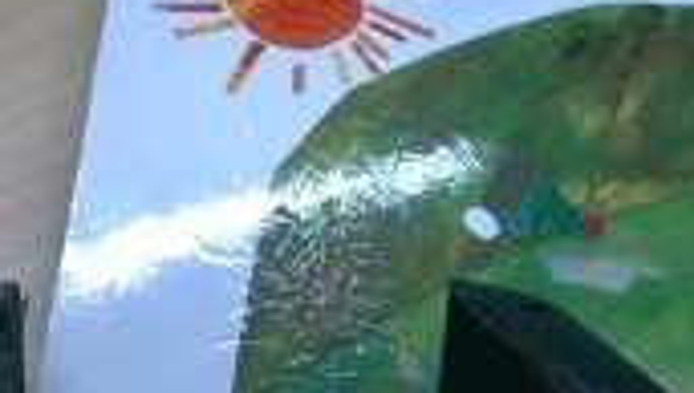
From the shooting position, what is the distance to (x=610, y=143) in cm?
15.3

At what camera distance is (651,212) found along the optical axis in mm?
144

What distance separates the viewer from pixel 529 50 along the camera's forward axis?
167mm

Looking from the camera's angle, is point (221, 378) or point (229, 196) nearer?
point (221, 378)

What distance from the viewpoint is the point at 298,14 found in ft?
0.525

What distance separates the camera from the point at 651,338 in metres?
0.126

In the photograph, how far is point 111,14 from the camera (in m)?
0.147

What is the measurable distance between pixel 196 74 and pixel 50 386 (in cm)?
6.4

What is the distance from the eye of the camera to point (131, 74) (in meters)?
0.141

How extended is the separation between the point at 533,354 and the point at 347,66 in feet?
0.250

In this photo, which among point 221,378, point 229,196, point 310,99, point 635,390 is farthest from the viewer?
point 310,99

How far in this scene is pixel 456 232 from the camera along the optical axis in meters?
0.129

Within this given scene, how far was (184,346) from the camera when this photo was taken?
0.100m

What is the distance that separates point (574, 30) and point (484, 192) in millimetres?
52

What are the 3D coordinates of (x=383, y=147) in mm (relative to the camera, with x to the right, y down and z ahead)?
(5, -7, 137)

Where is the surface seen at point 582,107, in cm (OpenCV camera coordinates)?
(3.7, -1.4, 15.8)

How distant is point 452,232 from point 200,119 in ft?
0.128

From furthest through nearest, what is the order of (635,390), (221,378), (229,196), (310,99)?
(310,99), (229,196), (221,378), (635,390)

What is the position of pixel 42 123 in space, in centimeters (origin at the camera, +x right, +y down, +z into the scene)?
(-4.8, -1.2, 13.6)

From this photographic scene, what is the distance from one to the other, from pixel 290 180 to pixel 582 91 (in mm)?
59

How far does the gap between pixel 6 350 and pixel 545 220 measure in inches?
3.24

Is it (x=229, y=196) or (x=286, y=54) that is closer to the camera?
(x=229, y=196)

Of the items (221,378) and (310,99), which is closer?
(221,378)
